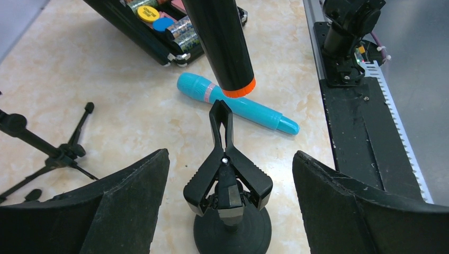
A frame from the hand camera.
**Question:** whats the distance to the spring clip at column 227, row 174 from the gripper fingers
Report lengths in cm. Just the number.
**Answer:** 1.6

